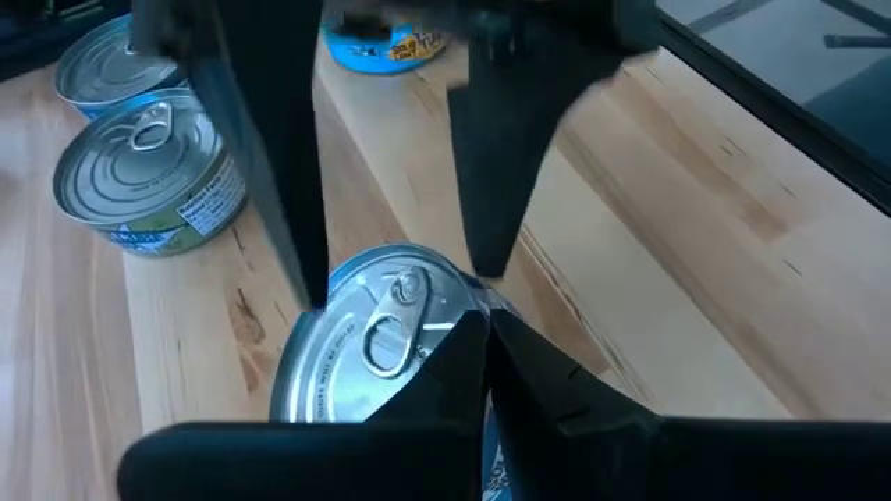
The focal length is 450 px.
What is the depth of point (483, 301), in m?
0.13
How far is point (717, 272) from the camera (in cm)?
18.6
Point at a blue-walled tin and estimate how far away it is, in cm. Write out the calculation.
Pixel: (391, 56)
Endpoints: (330, 50), (443, 48)
Size in pixels = sqrt((443 - 330)^2 + (50 - 48)^2) = 113 px
Physical size ≈ 6.8 cm
Distance = focal length * physical size / size in pixels = 450 * 6.8 / 113 = 27.1 cm
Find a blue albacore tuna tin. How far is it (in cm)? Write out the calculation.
Pixel: (354, 355)
Endpoints: (271, 414), (447, 260)
Size in pixels = sqrt((447 - 271)^2 + (414 - 260)^2) = 234 px
Physical size ≈ 7.5 cm
Distance = focal length * physical size / size in pixels = 450 * 7.5 / 234 = 14.4 cm
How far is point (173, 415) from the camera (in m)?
0.18
